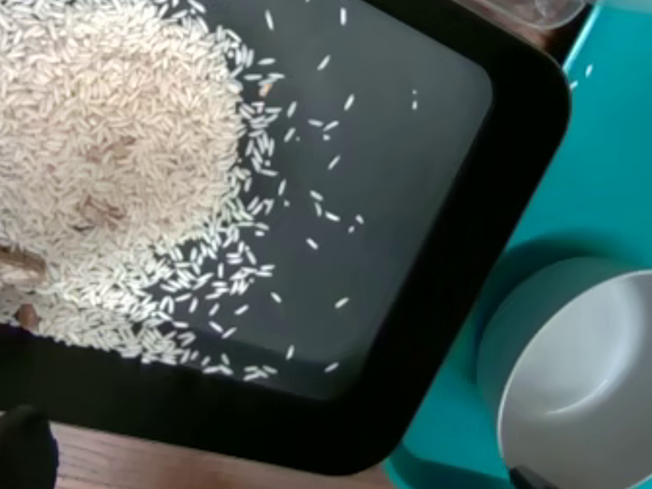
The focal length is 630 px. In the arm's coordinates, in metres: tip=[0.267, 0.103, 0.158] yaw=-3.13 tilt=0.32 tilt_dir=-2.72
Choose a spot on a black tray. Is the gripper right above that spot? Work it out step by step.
Black tray: at (438, 170)
Going straight down, the gripper lands at: (233, 170)
Offset right in the image ≈ 0.087 m
Offset up in the image ≈ -0.006 m
Image right, in the arm's axes = (cos(yaw), sin(yaw)) = (cos(-3.13), sin(-3.13)) = (-1.000, -0.012)
Image up, in the arm's axes = (-sin(yaw), cos(yaw)) = (0.012, -1.000)
Move = offset right × image right + offset up × image up = 0.087 × (-1.000, -0.012) + (-0.006) × (0.012, -1.000) = (-0.087, 0.005) m
New position = tip + move = (0.267, 0.103) + (-0.087, 0.005) = (0.180, 0.108) m
Distance to move = √((-0.087)² + 0.005²) = 0.087 m
Lined up (within 0.02 m)? 0.087 ≥ 0.02, so no
